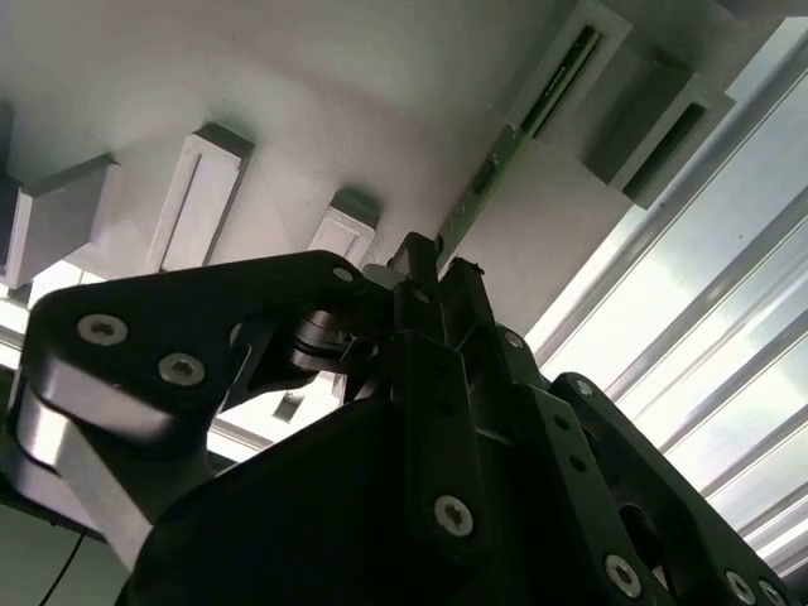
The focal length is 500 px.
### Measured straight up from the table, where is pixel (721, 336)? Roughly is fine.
Approximately 0 mm

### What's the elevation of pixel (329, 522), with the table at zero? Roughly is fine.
Approximately 125 mm

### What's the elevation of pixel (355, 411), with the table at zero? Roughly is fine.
Approximately 102 mm

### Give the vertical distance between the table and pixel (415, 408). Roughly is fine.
Approximately 105 mm

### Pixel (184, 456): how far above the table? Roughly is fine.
Approximately 117 mm

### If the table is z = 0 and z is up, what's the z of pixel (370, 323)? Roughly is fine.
Approximately 70 mm

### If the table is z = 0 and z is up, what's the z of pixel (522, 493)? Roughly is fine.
Approximately 111 mm

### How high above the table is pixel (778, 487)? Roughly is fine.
Approximately 0 mm

